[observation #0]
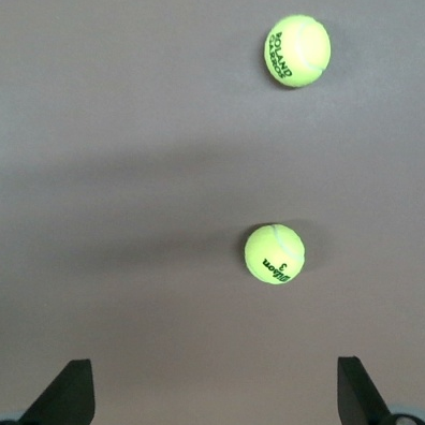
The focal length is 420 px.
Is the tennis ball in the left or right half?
right
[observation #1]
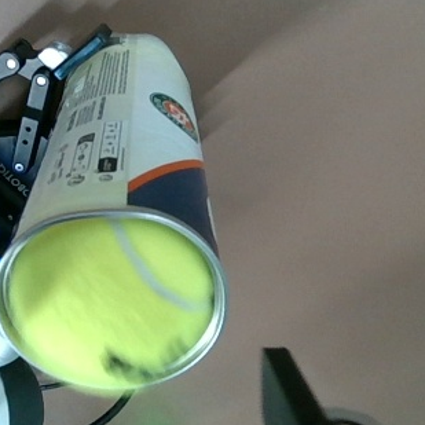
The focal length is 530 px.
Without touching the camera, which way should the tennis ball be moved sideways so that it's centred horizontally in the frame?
right
